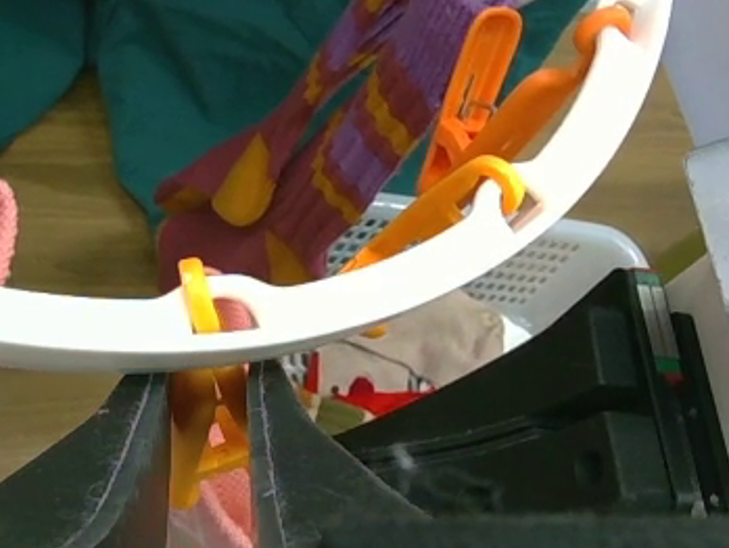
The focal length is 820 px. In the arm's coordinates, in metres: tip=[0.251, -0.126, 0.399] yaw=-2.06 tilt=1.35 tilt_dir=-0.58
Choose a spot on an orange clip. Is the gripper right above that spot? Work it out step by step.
Orange clip: at (197, 438)
Spot straight below the gripper: (212, 372)
Gap right in the image: about -0.002 m
Gap up in the image: about -0.011 m
Image right, in the arm's axes = (cos(yaw), sin(yaw)) = (cos(-2.06), sin(-2.06)) = (-0.470, -0.883)
Image up, in the arm's axes = (-sin(yaw), cos(yaw)) = (0.883, -0.470)
Move = gap right * image right + gap up * image up = -0.002 * (-0.470, -0.883) + (-0.011) * (0.883, -0.470) = (-0.009, 0.007) m
New position = tip + move = (0.251, -0.126) + (-0.009, 0.007) = (0.242, -0.119) m
Length of the move = sqrt((-0.009)^2 + 0.007^2) = 0.011 m
Lined up (within 0.02 m)? 0.011 < 0.02, so yes
